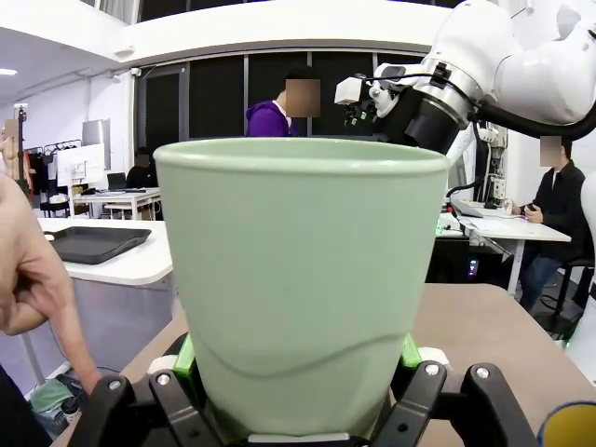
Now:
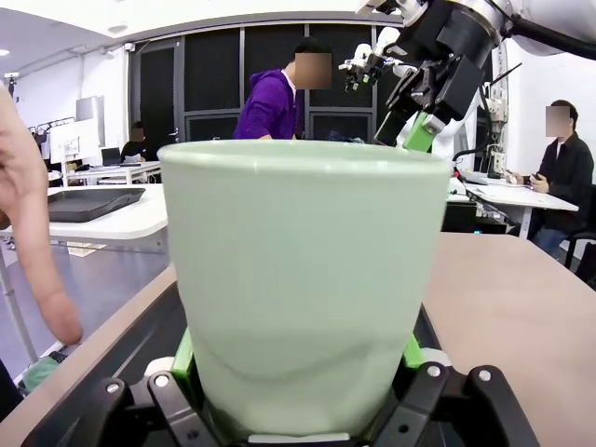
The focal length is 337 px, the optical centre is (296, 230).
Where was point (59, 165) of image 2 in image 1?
[65, 188]
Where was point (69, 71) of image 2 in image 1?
[76, 93]
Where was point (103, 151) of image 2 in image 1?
[109, 176]
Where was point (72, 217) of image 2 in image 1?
[83, 259]
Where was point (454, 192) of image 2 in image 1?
[448, 227]
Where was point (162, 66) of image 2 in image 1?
[167, 92]
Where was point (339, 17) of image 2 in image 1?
[341, 45]
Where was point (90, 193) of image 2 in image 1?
[99, 230]
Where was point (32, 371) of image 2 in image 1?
[38, 392]
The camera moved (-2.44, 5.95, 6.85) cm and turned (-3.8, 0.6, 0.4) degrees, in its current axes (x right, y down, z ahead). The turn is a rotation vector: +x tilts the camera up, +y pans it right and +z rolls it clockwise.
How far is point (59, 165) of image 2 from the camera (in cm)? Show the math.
Same point in image 1: (65, 188)
Lens distortion: too large to triangulate
Depth ≈ 329.1 cm
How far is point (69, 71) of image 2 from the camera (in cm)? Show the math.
Same point in image 1: (76, 93)
Lens distortion: too large to triangulate
Depth ≈ 425.0 cm
